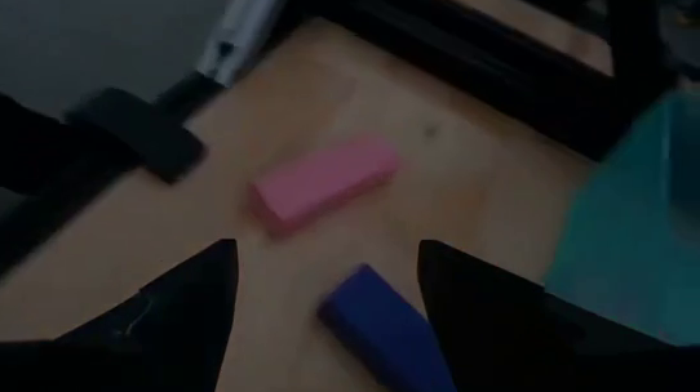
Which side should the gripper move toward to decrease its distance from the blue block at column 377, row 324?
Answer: right
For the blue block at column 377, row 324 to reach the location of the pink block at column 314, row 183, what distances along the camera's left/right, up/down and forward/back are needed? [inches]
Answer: 0.8 left, 2.0 up, 1.4 forward
